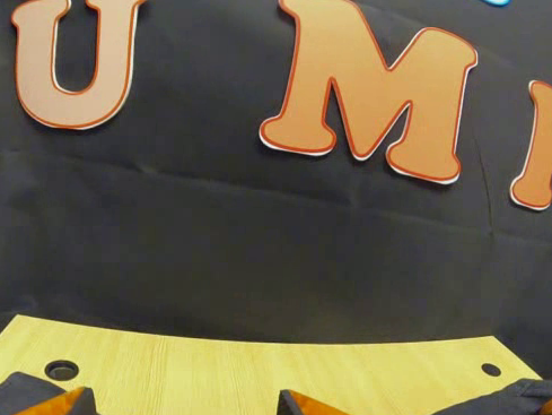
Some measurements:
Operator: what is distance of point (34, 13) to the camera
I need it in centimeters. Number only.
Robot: 46.1
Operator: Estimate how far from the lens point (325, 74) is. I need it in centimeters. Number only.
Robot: 52.0
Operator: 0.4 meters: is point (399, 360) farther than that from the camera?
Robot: Yep
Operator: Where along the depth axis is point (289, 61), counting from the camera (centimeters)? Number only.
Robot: 51.5
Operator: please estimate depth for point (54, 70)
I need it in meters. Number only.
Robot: 0.504
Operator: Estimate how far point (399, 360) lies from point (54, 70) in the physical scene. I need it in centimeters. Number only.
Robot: 90.8
